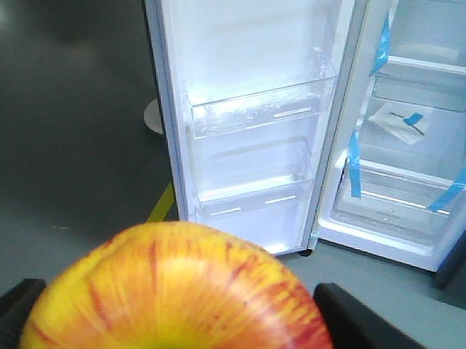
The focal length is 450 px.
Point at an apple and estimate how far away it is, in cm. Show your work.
Location: (178, 316)
Edge pixels: (24, 327), (325, 327)
Size in pixels = 325 - 24 = 301 px
True size: about 6.3 cm
Distance from the camera = focal length * true size / size in pixels = 450 * 6.3 / 301 = 9.4 cm
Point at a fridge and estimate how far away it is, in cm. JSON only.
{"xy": [409, 135], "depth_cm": 121.3}
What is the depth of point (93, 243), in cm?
154.1
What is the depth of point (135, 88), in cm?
207.9
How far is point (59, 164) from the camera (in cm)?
181.6
